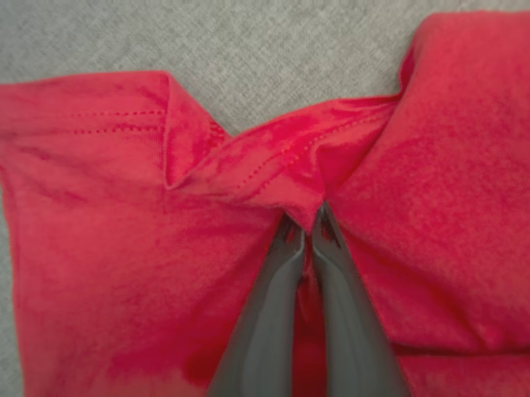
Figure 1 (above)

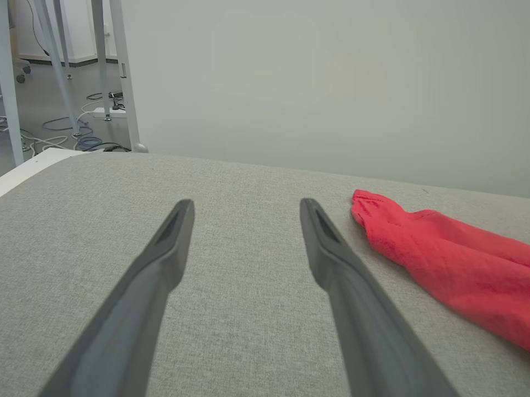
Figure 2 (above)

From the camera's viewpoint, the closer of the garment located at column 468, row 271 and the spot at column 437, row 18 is the garment located at column 468, row 271.
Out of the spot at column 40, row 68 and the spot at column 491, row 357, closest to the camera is the spot at column 491, row 357.
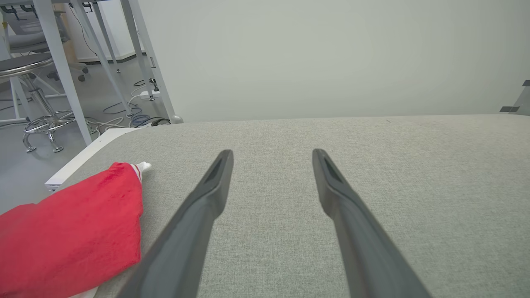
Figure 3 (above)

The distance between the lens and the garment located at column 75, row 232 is 18.5 centimeters.
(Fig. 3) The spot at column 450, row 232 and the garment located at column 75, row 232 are 39.3 centimeters apart.
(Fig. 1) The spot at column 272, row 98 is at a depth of 8.9 centimeters.
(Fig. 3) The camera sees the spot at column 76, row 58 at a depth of 243.4 centimeters.
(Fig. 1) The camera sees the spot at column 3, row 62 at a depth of 9.5 centimeters.
